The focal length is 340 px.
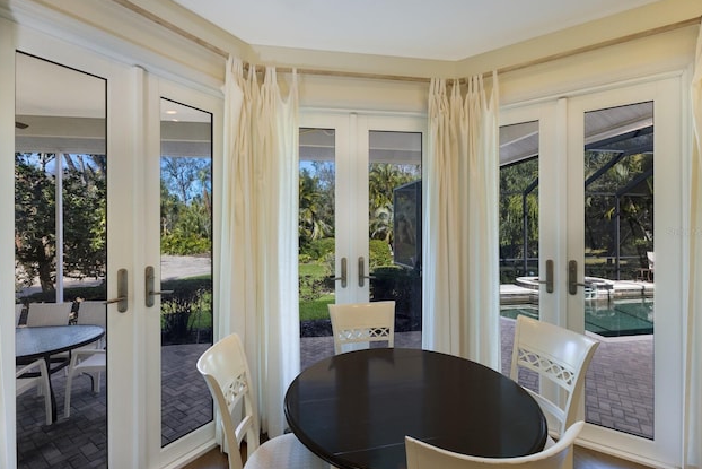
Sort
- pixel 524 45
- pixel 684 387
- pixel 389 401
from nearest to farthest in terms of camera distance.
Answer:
pixel 389 401 < pixel 684 387 < pixel 524 45

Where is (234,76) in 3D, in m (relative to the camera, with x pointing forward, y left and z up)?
(2.19, 0.76, 1.03)

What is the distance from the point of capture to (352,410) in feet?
3.98

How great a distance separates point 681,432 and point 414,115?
8.56 feet

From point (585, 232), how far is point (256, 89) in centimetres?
243

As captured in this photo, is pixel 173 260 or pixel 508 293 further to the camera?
pixel 508 293

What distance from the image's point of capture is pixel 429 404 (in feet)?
4.15

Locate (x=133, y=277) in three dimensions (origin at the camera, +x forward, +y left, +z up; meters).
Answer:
(1.85, 1.19, -0.23)

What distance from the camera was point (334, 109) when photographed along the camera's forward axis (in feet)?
8.25

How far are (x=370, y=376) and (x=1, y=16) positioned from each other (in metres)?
2.17

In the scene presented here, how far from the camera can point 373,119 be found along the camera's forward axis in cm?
262

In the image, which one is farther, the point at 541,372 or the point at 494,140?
the point at 494,140

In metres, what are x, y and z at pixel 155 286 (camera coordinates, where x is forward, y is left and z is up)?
(1.94, 1.13, -0.30)

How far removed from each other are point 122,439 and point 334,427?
1.45 m

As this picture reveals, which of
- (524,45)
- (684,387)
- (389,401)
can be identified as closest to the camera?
(389,401)

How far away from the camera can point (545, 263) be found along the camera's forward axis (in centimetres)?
240

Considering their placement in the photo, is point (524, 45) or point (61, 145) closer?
point (61, 145)

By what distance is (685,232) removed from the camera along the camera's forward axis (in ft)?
6.42

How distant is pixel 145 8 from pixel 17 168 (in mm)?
1044

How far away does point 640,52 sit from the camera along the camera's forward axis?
6.68 ft

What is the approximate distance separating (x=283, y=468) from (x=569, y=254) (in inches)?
85.3

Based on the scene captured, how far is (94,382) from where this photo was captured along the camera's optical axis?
176cm

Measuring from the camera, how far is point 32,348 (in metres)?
1.55
